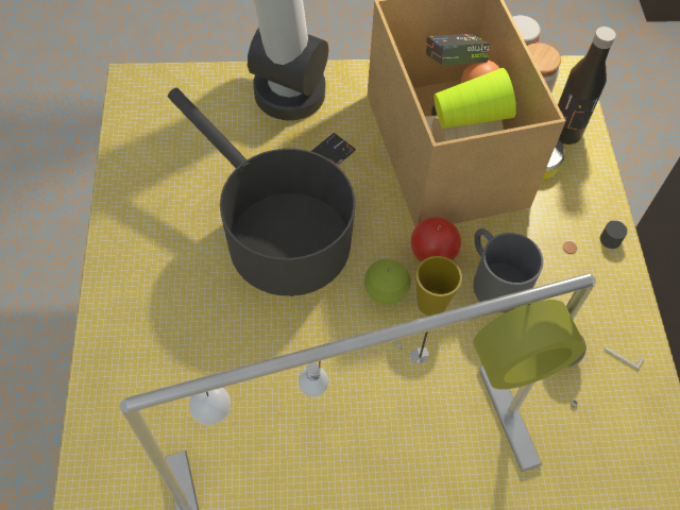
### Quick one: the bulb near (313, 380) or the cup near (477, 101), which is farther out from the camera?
The cup

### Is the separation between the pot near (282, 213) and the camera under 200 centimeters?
Yes

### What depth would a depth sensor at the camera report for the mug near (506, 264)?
Approx. 128 centimeters

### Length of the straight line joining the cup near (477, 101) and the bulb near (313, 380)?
Approx. 57 centimeters

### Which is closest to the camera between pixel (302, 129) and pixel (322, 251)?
Pixel (322, 251)

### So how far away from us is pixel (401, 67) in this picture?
Approx. 120 centimeters

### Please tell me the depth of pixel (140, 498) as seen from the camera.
Approx. 108 centimeters

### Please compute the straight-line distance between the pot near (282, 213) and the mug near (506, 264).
Approx. 37 centimeters

